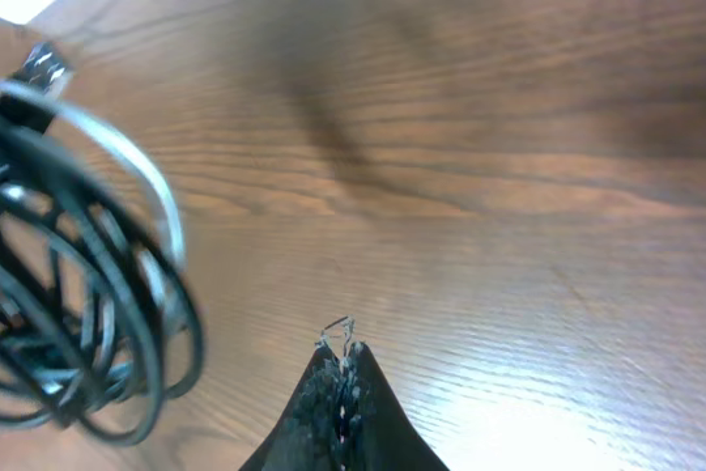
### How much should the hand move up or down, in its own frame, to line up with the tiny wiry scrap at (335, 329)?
You'd move 4in down.

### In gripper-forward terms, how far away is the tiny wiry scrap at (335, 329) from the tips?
6in along the approach axis.

